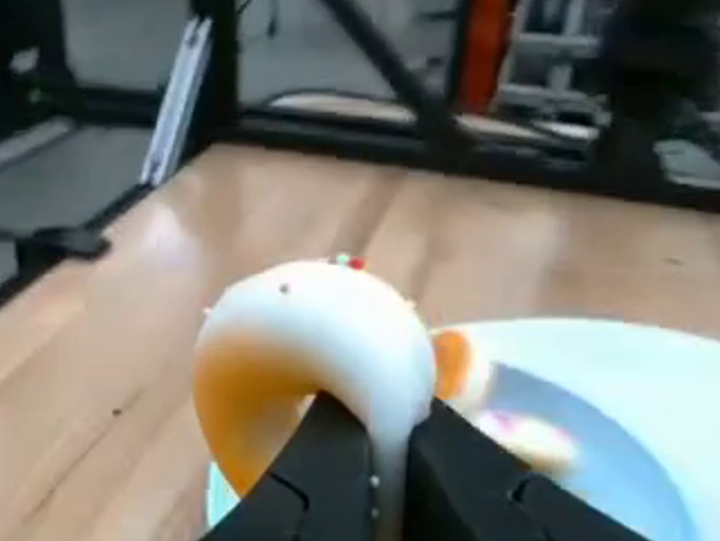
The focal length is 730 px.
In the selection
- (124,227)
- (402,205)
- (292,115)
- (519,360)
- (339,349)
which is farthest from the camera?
(292,115)

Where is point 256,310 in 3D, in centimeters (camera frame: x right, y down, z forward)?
(-1.4, 0.6, 9.9)

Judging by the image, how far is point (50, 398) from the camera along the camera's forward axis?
1.128 feet

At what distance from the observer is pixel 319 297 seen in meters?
0.097

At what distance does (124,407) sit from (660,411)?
0.865ft

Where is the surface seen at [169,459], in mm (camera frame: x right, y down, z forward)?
(-85, 84, 315)

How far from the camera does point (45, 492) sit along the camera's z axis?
29.2 centimetres

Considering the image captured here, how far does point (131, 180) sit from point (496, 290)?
1.029 ft

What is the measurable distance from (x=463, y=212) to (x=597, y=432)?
0.895 feet

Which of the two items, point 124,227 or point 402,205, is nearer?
point 124,227

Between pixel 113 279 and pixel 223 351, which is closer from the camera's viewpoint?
pixel 223 351

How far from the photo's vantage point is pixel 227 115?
2.214ft

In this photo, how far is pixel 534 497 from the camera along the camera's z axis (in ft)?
0.229

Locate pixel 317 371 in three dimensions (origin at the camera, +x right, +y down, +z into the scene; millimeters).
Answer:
(-6, 13, 95)

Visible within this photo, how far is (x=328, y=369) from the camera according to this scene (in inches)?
3.67

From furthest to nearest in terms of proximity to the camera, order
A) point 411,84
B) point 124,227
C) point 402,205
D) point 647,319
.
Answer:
point 411,84, point 402,205, point 124,227, point 647,319

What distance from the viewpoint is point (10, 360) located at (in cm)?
36.8

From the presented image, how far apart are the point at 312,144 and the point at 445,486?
0.607 metres

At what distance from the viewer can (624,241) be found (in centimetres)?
53.7

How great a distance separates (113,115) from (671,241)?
518 millimetres

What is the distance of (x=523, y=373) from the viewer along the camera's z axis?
1.164ft

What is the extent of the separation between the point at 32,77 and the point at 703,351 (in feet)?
2.176

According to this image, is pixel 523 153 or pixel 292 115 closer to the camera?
pixel 523 153
